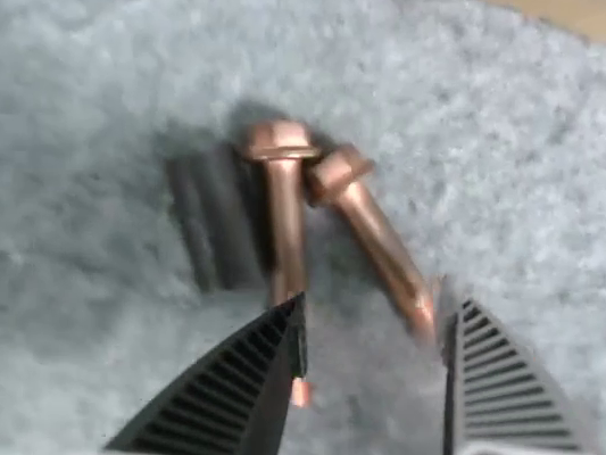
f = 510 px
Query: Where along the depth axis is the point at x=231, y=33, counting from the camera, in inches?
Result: 5.2 in
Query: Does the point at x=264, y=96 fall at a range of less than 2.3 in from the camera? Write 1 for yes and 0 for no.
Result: 0
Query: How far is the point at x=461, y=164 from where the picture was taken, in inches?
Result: 5.5 in
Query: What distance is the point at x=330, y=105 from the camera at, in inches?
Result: 5.3 in
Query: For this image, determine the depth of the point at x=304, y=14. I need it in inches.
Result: 5.3 in
